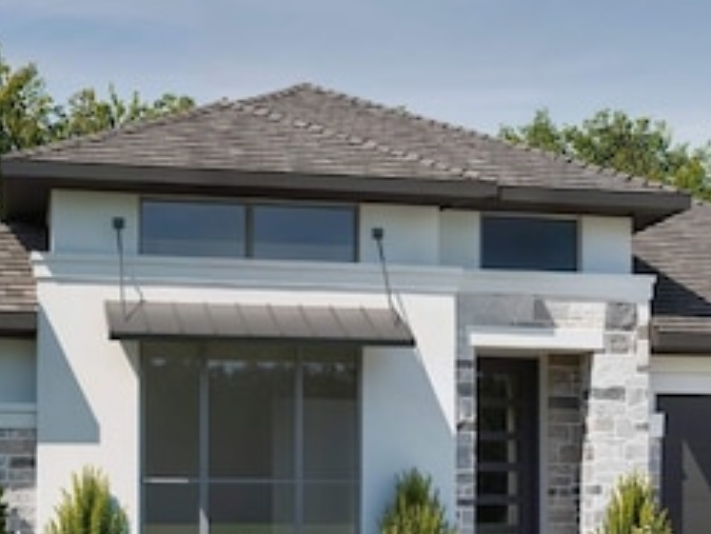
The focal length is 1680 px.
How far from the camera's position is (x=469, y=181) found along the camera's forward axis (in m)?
19.4

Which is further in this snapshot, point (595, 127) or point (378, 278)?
point (595, 127)

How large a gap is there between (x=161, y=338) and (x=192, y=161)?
6.93ft

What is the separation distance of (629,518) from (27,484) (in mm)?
6983

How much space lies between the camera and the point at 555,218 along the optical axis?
20.7m

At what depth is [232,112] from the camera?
2099 cm

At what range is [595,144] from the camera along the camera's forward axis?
191ft

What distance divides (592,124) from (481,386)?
3907cm

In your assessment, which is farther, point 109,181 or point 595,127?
point 595,127

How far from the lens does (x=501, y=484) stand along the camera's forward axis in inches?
853

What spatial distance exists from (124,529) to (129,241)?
10.7 ft

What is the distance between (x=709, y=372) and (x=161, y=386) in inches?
270

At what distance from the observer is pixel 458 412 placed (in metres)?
19.9

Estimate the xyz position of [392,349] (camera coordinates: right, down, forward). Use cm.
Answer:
(44, 97, 1969)

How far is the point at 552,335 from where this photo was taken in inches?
798

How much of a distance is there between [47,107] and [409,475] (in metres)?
25.0

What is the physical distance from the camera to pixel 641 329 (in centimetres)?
2044

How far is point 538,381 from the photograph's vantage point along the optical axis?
2158 cm

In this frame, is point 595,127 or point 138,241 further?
point 595,127

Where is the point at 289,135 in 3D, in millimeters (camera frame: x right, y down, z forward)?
(-790, -1587, 20365)

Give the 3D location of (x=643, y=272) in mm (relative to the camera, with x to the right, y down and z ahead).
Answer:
(3728, 74, 21566)
